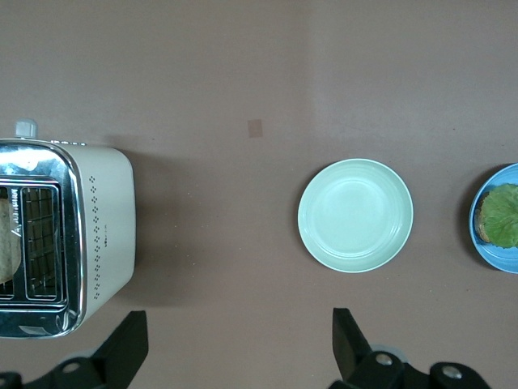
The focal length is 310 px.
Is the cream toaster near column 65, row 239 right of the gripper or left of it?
Left, judging by the image.
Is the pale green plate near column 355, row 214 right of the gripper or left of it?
Right, judging by the image.
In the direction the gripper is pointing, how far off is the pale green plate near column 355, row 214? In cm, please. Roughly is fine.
39 centimeters.
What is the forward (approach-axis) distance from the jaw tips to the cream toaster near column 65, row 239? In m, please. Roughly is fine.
About 0.21 meters.
